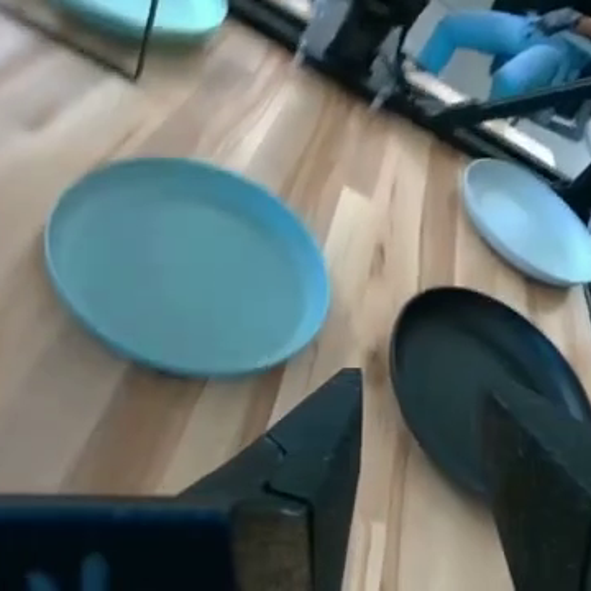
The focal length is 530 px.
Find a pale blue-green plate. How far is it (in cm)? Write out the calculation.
Location: (184, 260)
Opposite edges: (48, 267), (324, 267)
Size in the image = 324 − 48 = 276 px
True size ≈ 18.5 cm
Distance = focal length × true size / size in the image = 530 × 18.5 / 276 = 35.5 cm
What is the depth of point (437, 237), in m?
0.55
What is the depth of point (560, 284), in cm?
59.2
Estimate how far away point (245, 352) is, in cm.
35.0
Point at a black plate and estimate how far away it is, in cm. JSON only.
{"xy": [468, 347], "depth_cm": 46.1}
